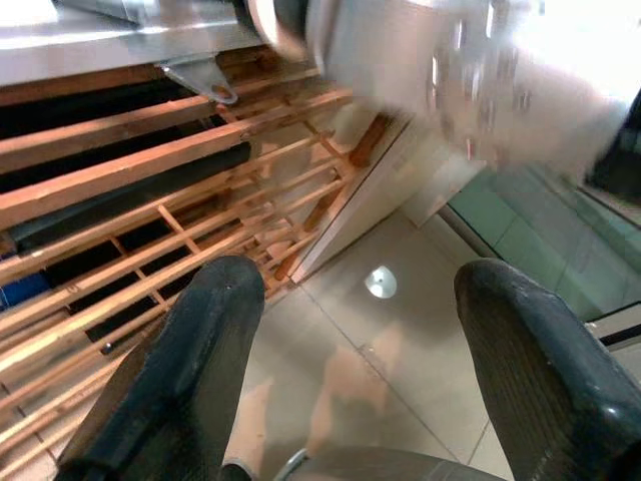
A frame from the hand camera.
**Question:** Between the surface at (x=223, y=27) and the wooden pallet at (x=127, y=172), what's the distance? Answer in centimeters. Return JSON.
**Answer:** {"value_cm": 11.5}

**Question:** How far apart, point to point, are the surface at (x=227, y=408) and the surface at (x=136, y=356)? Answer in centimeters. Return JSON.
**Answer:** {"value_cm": 2.1}

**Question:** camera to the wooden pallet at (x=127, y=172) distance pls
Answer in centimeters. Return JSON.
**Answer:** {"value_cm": 20.5}

